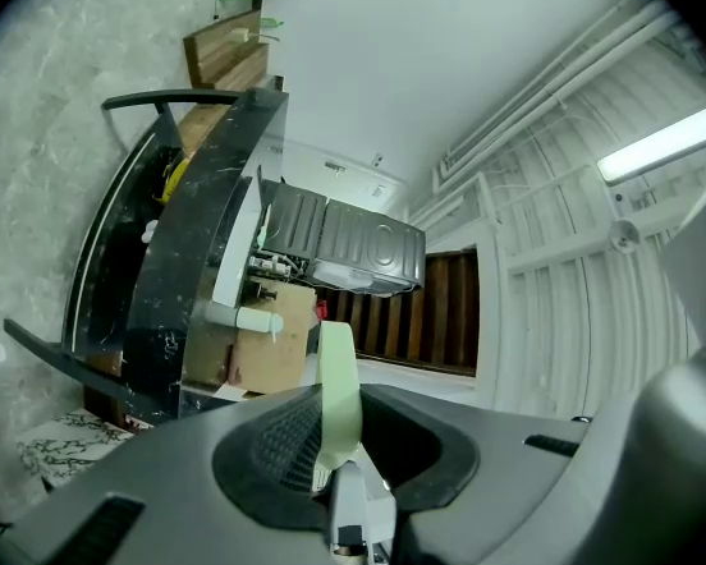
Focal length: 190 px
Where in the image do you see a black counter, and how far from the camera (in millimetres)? column 197, row 239, 341 millimetres
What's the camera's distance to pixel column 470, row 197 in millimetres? ~2115 millimetres
